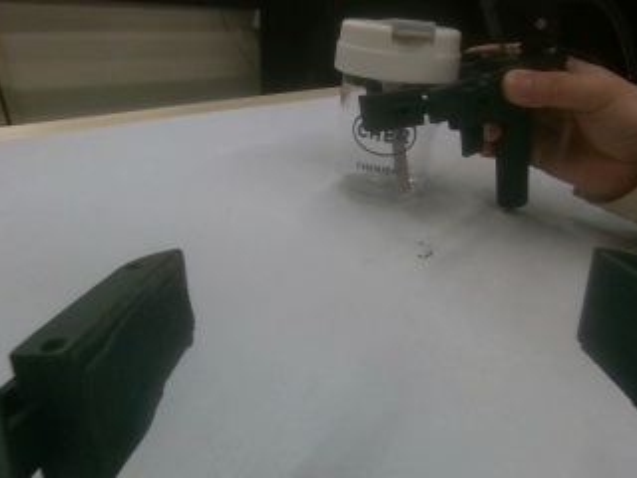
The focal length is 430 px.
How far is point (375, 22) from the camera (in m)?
0.27
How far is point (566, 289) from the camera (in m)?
0.25
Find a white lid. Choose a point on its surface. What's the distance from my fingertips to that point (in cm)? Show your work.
Where the fingertips would meet: at (379, 267), depth ≈ 11.4 cm
White lid: at (391, 50), depth ≈ 26.1 cm
Ahead = object depth - fingertip depth = 26.1 - 11.4 = 14.7 cm
Right of the fingertips ≈ 2.0 cm
Down from the fingertips ≈ -12.2 cm
Distance = √(ahead² + right² + down²) = √(14.7² + 2.0² + (-12.2)²) = 19.2 cm
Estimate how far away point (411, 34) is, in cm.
25.5
